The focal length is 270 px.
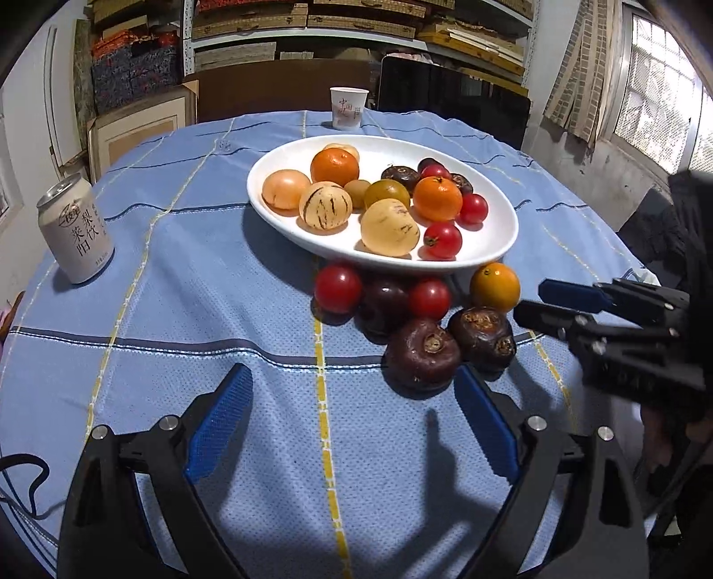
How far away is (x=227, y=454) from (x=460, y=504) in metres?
0.116

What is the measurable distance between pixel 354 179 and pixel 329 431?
8.28 inches

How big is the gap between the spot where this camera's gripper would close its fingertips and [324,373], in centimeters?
2.2

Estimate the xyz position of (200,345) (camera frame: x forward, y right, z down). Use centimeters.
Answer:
(14.4, -9.0, 3.1)

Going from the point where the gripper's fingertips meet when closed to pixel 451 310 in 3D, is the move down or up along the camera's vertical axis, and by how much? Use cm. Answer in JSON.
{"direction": "up", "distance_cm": 2.3}

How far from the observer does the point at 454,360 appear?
137 mm

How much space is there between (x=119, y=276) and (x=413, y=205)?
0.280m

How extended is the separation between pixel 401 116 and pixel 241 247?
0.601 meters

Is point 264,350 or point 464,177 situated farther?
point 464,177

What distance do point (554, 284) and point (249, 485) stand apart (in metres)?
0.223

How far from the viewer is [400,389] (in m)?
0.142

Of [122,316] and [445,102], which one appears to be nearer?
[122,316]

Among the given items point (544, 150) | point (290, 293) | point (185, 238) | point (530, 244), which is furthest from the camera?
point (544, 150)

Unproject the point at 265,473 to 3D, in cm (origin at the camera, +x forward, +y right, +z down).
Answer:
(10.1, -4.0, 8.2)

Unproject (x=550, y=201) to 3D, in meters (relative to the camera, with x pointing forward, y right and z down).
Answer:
(0.344, 0.322, -0.150)

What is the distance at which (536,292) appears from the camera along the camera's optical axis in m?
0.203

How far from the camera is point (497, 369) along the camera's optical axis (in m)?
0.139

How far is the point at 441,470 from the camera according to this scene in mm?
111

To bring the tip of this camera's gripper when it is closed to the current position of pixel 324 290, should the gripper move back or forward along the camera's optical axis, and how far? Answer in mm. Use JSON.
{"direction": "forward", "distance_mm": 27}

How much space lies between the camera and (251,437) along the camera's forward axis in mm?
112

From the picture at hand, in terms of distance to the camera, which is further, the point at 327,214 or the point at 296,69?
the point at 296,69

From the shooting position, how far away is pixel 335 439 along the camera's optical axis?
0.120 metres

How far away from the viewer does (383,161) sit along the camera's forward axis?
316 mm

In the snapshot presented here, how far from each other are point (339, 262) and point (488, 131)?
5.335 ft

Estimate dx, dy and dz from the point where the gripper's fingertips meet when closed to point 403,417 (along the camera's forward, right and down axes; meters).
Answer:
(0.000, 0.027, 0.030)

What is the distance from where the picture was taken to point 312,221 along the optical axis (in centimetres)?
20.0

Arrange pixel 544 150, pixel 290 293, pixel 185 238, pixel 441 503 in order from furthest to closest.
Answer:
pixel 544 150 → pixel 185 238 → pixel 290 293 → pixel 441 503
